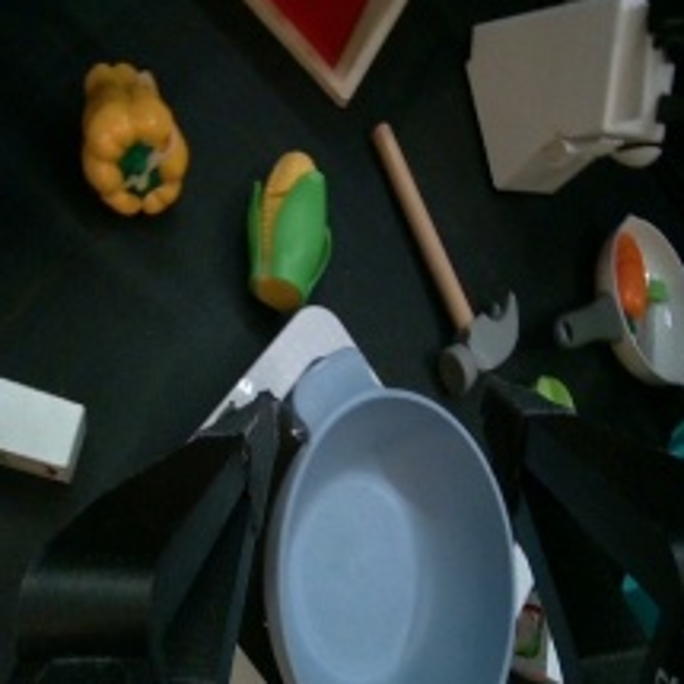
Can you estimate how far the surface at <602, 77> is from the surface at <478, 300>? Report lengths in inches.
Approx. 5.8 inches
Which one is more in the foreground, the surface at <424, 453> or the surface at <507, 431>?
The surface at <507, 431>
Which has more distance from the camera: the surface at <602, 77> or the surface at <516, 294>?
The surface at <516, 294>
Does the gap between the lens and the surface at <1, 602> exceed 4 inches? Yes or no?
Yes
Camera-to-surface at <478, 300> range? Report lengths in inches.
Approx. 15.4 inches
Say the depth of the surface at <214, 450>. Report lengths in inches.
Approx. 4.2 inches
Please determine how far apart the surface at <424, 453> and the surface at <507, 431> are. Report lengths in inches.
Approx. 5.1 inches
